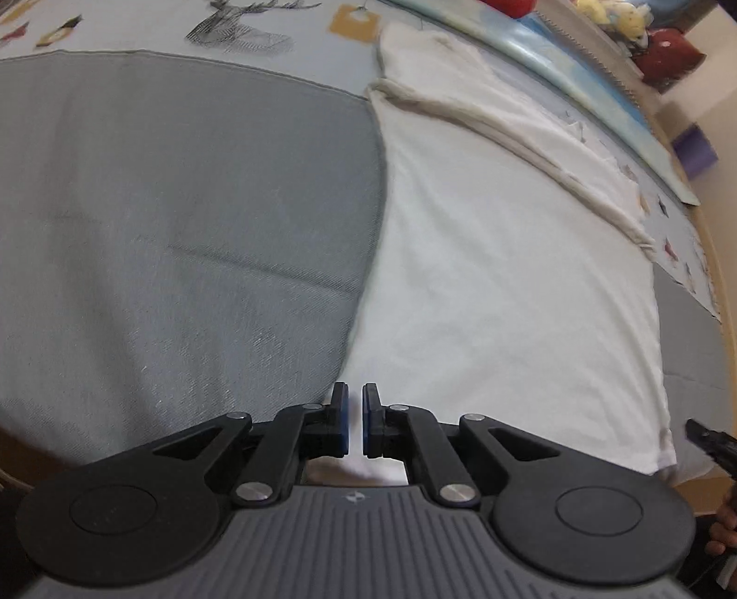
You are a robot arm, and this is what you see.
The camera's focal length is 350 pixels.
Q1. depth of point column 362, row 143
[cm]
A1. About 26.5 centimetres.

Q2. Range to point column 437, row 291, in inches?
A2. Around 9.4 inches.

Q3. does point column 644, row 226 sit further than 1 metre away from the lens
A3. No.

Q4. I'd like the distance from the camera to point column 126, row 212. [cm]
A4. Estimated at 17.8 centimetres.

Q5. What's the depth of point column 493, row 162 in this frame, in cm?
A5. Estimated at 31.9 centimetres.

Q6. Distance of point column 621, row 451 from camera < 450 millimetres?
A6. Yes.

